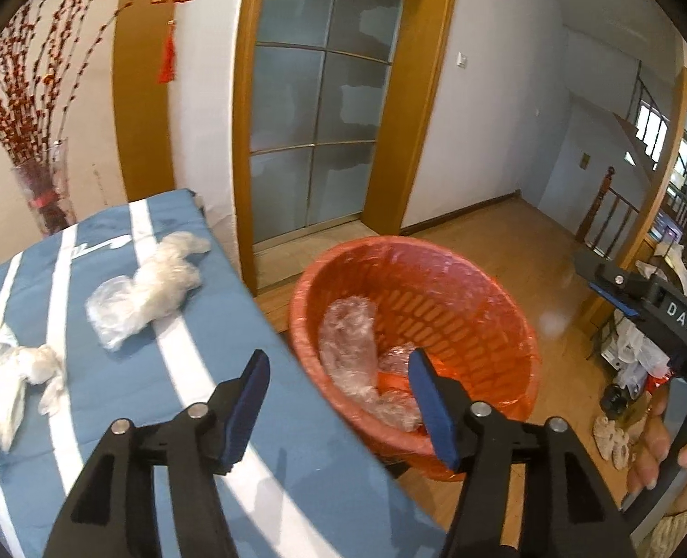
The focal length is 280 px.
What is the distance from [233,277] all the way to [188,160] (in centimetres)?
67.4

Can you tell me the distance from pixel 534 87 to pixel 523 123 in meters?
0.45

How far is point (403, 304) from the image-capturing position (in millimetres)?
430

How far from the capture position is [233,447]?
65 mm

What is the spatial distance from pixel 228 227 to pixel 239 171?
22.0 centimetres

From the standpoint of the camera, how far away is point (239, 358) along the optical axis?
7.91 inches

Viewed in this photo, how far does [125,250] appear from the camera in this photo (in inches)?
10.70

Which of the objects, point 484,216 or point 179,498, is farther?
point 484,216

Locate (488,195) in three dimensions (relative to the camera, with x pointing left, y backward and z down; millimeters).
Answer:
(-1468, -2500, -847)

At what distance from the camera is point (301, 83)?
1050mm

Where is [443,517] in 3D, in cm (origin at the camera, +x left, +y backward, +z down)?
(-32.9, -62.4, 76.9)

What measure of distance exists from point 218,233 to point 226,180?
0.657 feet

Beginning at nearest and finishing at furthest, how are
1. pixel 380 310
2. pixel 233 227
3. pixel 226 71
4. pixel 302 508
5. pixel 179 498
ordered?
1. pixel 179 498
2. pixel 302 508
3. pixel 380 310
4. pixel 226 71
5. pixel 233 227

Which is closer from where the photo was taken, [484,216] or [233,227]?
[233,227]

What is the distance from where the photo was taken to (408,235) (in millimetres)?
1882

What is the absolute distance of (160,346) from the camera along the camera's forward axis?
0.19 metres

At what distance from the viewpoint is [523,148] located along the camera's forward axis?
2.45m

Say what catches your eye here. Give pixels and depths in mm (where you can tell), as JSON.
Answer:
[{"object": "clear plastic bag", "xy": [346, 340]}, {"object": "clear plastic wad", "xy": [148, 285]}, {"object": "shelf", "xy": [642, 252]}, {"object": "orange trash basket", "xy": [502, 316], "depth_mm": 321}, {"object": "blue striped table", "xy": [126, 391], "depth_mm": 154}]
